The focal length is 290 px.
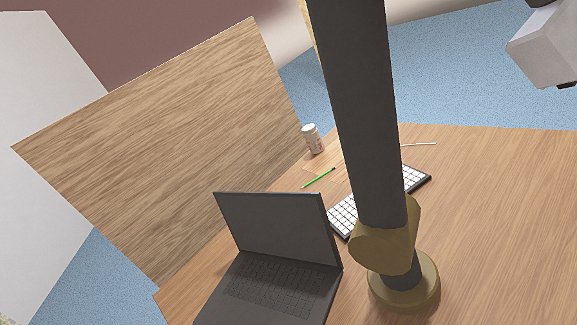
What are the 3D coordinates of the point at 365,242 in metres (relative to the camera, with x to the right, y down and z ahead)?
(0.126, 0.131, 0.479)

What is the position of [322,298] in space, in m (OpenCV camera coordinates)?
(0.075, 0.296, 0.635)

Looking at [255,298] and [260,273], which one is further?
[260,273]

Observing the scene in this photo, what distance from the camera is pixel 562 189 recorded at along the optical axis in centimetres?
62.5

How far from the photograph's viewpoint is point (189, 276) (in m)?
0.889

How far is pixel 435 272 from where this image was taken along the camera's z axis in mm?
557

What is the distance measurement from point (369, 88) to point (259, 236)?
1.836 feet

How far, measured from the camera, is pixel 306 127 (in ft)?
3.715

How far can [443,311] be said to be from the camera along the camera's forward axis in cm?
53.0

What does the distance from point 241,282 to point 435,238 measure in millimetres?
487

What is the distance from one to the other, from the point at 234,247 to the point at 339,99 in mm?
694

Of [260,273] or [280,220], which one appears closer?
[280,220]

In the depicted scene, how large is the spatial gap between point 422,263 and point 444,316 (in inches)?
3.76

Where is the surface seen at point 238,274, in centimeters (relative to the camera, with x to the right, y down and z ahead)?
(-13.6, 30.4, 79.5)

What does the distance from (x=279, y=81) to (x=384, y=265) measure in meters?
1.141

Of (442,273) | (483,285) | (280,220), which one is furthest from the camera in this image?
(280,220)

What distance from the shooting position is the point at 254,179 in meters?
1.445

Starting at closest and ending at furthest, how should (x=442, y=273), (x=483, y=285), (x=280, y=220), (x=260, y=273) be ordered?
1. (x=483, y=285)
2. (x=442, y=273)
3. (x=280, y=220)
4. (x=260, y=273)

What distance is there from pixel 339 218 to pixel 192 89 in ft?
2.615

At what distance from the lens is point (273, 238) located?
75.3cm

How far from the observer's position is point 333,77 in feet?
1.112

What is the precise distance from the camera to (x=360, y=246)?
0.492 m
